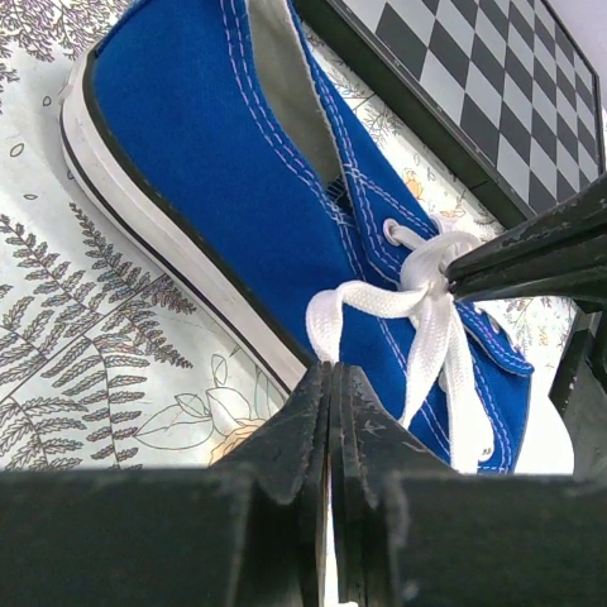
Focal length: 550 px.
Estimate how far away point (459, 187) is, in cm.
33.2
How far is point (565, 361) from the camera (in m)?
0.365
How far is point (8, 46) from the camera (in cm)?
16.5
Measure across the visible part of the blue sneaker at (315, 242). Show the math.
Physical size ≈ 7.8 cm
Edge pixels: (219, 319), (398, 176)
Size in pixels = sqrt((398 - 219)^2 + (319 - 176)^2) = 229 px
